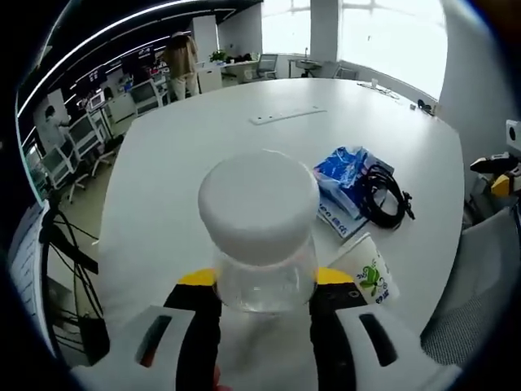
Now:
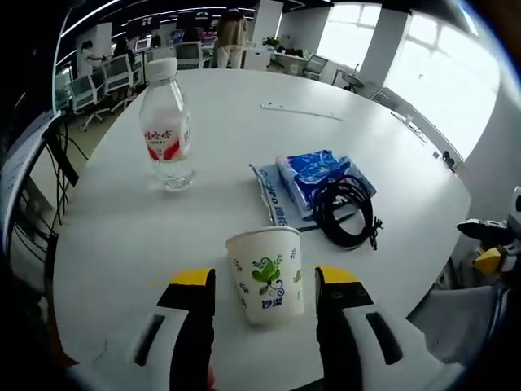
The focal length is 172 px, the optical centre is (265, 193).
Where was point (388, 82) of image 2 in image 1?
[341, 55]
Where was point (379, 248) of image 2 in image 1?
[416, 216]
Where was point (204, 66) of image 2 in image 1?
[164, 101]
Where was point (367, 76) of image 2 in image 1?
[319, 57]
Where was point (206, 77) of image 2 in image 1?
[180, 112]
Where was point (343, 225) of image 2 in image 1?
[385, 209]
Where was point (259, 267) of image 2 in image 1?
[364, 277]
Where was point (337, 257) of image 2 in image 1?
[390, 238]
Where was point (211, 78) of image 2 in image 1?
[185, 111]
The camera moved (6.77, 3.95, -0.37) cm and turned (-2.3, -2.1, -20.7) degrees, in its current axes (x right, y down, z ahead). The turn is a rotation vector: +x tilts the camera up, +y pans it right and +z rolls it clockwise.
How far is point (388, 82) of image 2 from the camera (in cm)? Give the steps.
Same point in image 1: (341, 55)
Lens distortion: too large to triangulate
Depth ~ 179.8 cm
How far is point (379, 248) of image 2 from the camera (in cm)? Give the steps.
Same point in image 1: (416, 216)
Lens distortion: too large to triangulate
Depth ~ 22.3 cm
